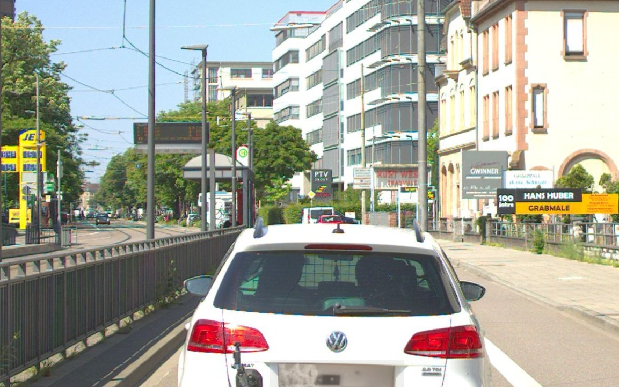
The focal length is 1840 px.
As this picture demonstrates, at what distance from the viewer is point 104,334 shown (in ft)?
60.5

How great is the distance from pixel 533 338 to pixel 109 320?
6.22 metres

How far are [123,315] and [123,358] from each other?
216 centimetres

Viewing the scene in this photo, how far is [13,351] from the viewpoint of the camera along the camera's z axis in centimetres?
1355

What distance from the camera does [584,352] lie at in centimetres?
2086

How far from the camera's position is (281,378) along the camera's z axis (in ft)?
29.9

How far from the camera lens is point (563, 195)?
71.7 meters

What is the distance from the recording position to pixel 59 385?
49.0 ft

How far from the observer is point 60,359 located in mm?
15503

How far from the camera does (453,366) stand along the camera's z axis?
8.97m

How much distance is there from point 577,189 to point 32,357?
6082cm

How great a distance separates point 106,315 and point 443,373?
976 centimetres

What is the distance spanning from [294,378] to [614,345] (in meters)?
13.7

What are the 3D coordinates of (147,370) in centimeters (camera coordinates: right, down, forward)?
(-145, 158, 1655)

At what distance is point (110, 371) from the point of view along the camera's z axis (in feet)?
53.6

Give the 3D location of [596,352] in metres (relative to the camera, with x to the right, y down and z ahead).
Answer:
(3.27, 1.80, 20.86)

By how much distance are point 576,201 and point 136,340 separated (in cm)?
5275

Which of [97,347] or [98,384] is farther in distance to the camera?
[97,347]

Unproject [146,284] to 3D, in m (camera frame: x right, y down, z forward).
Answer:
(-1.96, 1.10, 22.25)
